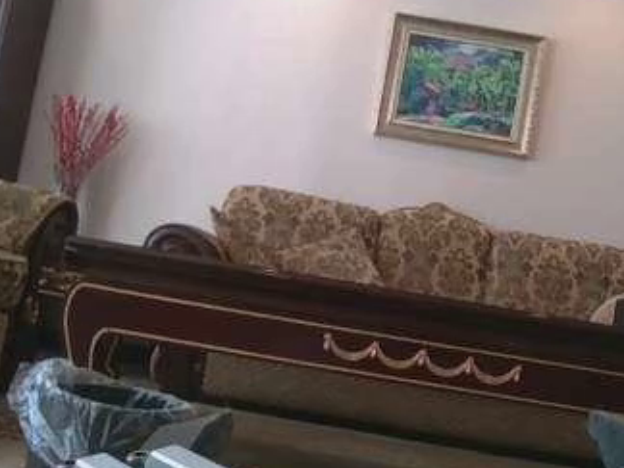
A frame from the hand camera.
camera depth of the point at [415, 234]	3548 millimetres
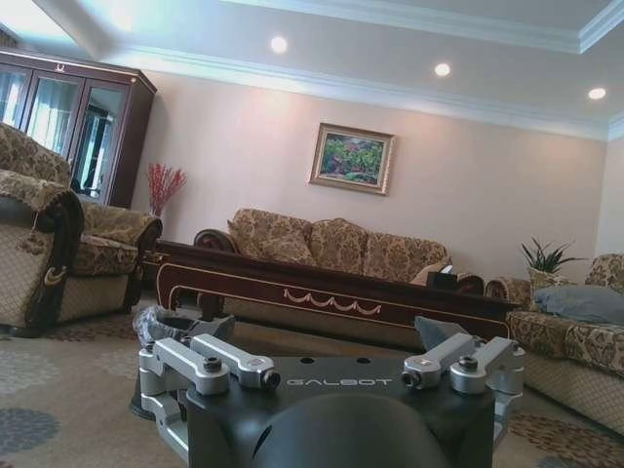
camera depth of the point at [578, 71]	3230 millimetres
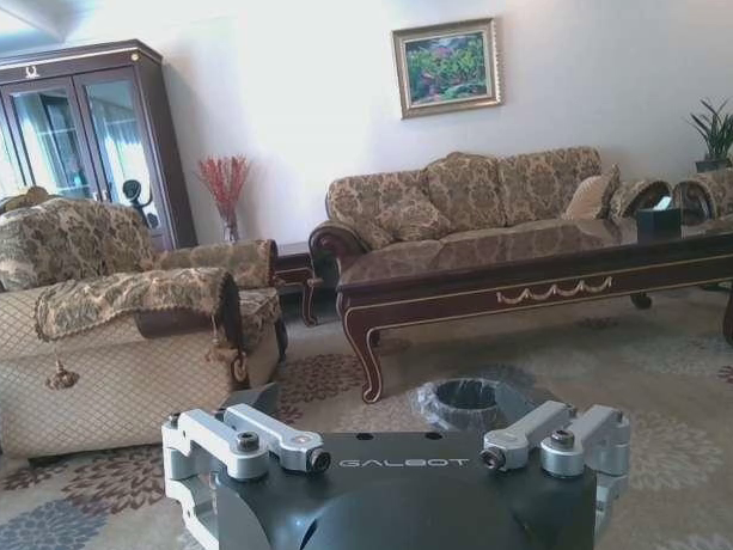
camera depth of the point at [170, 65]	3674 millimetres
